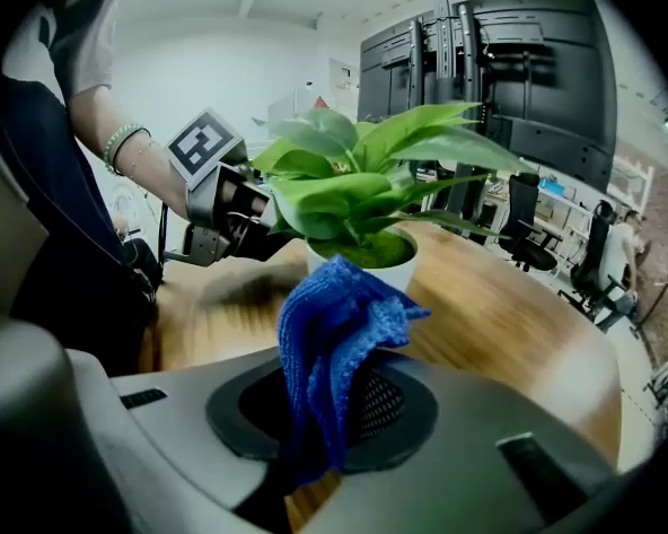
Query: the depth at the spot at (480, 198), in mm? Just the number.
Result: 1159
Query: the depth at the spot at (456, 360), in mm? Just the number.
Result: 132
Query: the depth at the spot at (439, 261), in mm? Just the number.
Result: 274
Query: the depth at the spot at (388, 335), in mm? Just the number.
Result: 74
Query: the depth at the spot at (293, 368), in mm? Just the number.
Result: 72
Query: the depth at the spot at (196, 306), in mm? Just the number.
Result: 179
